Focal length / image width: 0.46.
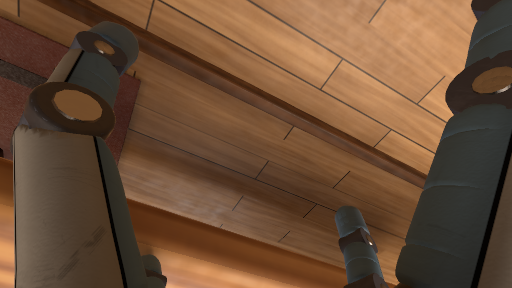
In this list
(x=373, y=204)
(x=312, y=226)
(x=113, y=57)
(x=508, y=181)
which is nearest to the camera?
(x=508, y=181)

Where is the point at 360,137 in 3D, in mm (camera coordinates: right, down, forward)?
(447, -28, 1049)

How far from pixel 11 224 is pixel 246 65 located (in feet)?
2.62

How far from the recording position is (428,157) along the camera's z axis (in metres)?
1.11

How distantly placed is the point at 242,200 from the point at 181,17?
2.849ft

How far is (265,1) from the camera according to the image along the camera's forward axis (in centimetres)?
76.1

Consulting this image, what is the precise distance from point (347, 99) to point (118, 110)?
89.4 cm

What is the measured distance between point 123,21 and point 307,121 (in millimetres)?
550

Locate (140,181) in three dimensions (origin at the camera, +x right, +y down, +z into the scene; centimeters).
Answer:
(-56.4, 18.3, 119.6)

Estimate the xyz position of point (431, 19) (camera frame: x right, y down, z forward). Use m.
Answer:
(0.565, -0.401, 0.789)

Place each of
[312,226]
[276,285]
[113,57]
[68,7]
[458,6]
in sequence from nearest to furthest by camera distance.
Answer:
[113,57]
[276,285]
[68,7]
[458,6]
[312,226]

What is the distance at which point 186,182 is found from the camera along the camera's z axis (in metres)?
1.20

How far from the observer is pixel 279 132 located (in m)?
1.03

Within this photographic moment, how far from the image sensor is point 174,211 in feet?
4.34

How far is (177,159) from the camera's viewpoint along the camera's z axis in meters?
1.12

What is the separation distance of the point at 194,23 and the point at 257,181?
0.73 meters

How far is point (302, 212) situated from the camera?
132.6cm

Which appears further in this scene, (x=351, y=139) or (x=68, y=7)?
(x=351, y=139)

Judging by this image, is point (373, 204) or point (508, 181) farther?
point (373, 204)

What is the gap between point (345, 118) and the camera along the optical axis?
99.6 cm

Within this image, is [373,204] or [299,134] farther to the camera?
[373,204]

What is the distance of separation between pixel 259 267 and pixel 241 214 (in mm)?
1161

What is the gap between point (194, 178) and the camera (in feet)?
3.89
